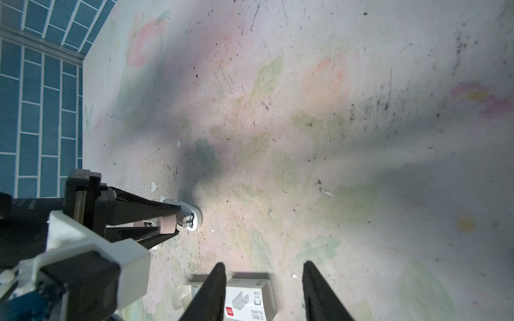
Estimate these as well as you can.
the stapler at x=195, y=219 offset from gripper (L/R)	0.08 metres to the left
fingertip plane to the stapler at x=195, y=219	0.12 metres
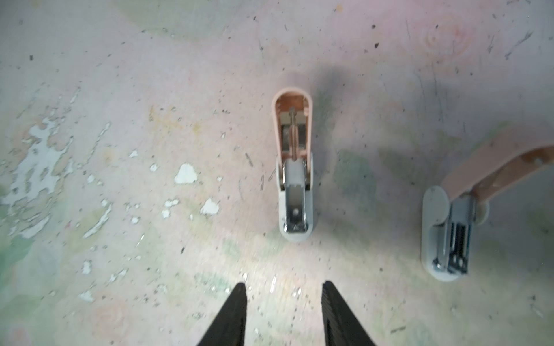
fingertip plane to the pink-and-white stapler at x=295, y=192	0.07 metres
